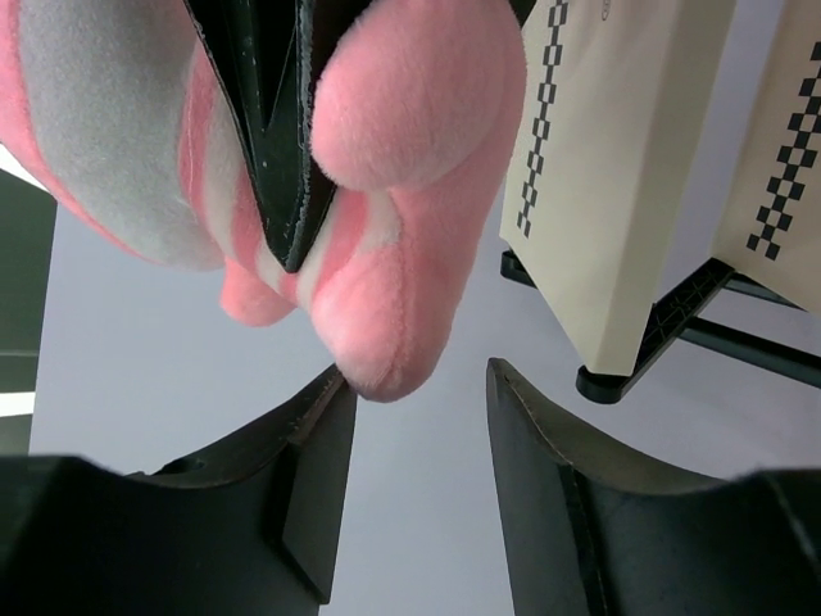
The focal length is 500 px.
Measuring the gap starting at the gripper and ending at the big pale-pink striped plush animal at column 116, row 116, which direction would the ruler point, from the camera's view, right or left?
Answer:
left
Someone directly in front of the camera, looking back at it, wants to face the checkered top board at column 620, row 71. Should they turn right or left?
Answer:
left
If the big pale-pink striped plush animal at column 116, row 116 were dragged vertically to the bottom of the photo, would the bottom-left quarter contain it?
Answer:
yes
